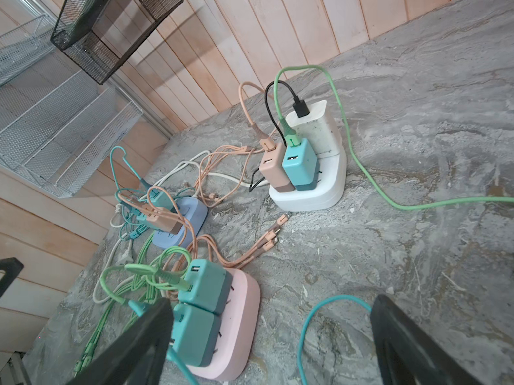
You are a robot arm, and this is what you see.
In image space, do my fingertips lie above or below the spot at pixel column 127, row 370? Above.
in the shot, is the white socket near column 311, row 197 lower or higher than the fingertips Higher.
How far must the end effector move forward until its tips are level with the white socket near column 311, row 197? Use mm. Approx. 164 mm.
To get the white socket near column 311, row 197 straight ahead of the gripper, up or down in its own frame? Down.
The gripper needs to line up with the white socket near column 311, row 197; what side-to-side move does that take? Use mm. 55 mm right.
